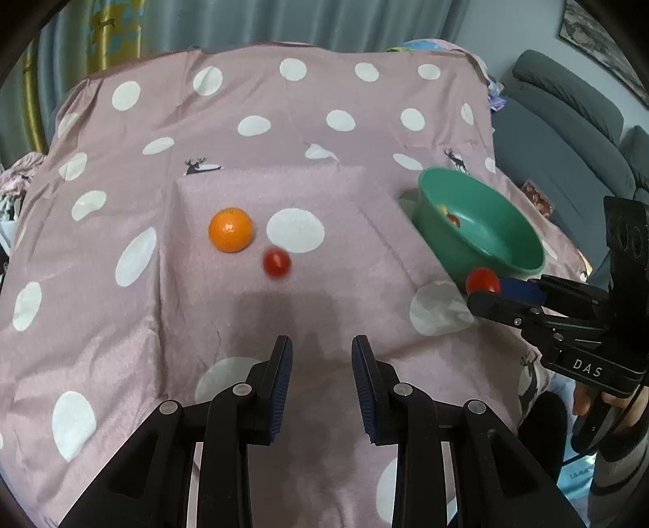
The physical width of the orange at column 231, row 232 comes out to 0.045 m.
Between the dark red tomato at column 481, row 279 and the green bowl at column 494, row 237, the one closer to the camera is the dark red tomato.
